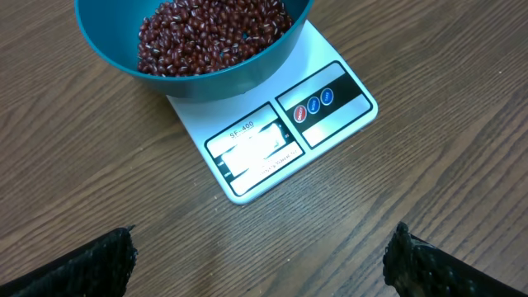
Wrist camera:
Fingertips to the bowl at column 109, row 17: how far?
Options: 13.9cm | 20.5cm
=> 20.5cm
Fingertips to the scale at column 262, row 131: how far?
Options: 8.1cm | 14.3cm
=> 14.3cm
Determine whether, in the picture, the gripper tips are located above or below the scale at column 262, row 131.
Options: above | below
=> below
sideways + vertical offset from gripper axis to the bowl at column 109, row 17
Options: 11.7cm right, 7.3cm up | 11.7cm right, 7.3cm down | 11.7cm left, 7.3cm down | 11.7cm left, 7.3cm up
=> 11.7cm left, 7.3cm up
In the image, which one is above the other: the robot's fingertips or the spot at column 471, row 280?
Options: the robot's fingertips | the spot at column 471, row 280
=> the robot's fingertips
